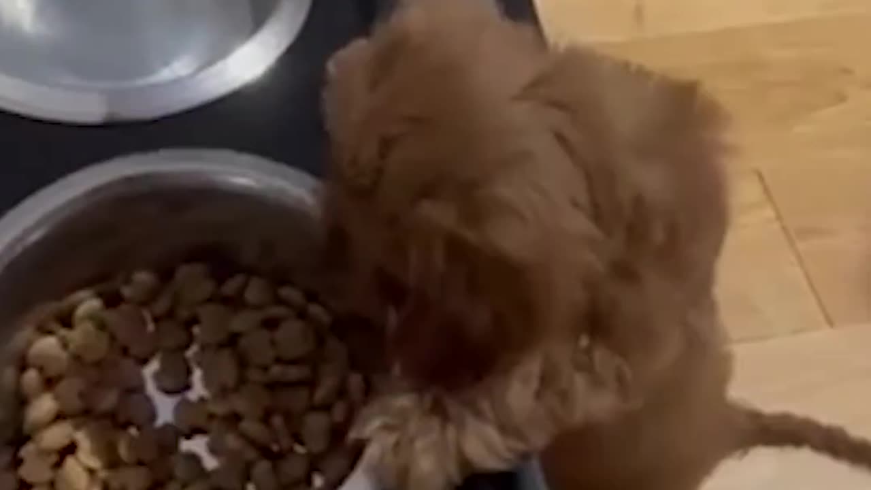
If you measured straight from the brown kibble at (131, 331) to the spot at (838, 256) with a ruler, what would you get?
Answer:
21 centimetres
What's the camera depth reading for the brown kibble at (131, 331)?
Answer:
61 centimetres
Looking at this photo, what's the depth of the spot at (236, 241)?
Answer:
61 centimetres
Determine the distance from the spot at (768, 389) to the spot at (863, 282).
Answer:
5 centimetres
